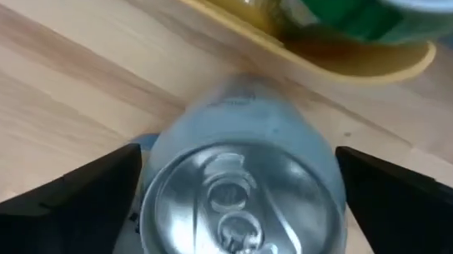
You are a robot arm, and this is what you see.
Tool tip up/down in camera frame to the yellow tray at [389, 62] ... up
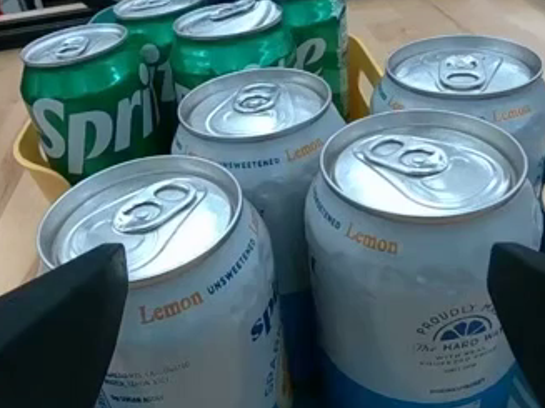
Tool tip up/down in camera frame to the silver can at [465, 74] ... up
